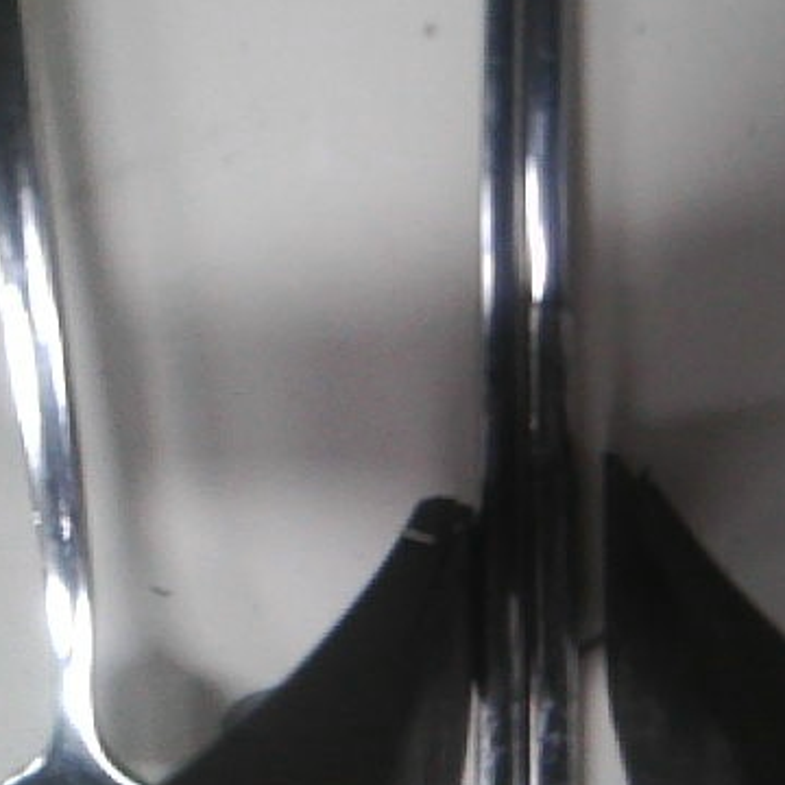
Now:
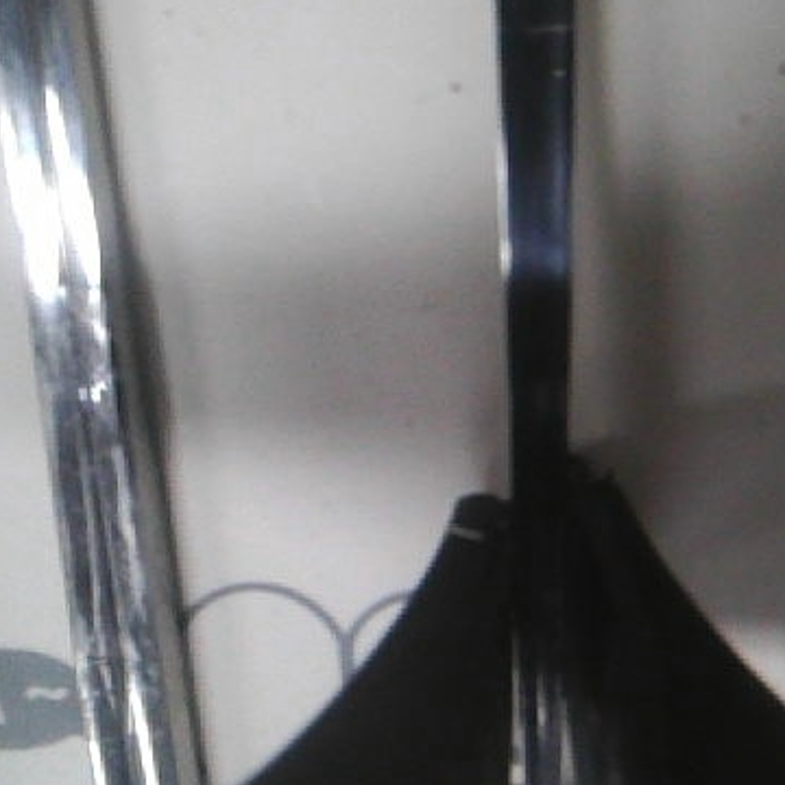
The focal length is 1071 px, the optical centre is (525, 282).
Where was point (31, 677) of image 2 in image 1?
hidden
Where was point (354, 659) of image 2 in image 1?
hidden
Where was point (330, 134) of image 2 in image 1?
out of view
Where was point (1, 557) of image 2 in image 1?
hidden
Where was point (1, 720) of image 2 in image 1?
hidden
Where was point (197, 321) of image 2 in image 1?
[625, 344]
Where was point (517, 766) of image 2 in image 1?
on the gripper
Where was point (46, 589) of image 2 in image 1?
hidden
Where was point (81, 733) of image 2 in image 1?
out of view
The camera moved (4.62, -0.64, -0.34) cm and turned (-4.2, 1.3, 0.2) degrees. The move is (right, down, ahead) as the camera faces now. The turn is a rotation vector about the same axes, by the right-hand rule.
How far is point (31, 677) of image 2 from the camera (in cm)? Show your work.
Same point in image 1: hidden, so can't triangulate
Depth ≈ 14.4 cm
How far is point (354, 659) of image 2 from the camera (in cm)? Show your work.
Same point in image 1: hidden, so can't triangulate
Depth ≈ 13.8 cm
